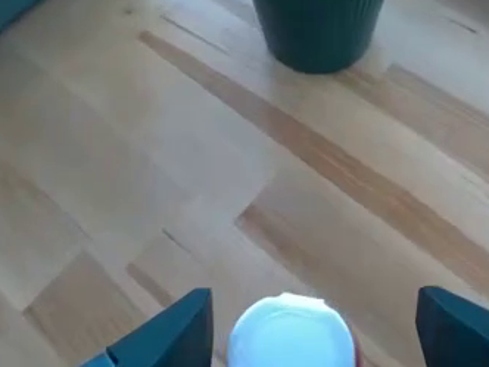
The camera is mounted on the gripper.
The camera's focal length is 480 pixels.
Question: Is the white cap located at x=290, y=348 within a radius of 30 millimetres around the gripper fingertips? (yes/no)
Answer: Yes.

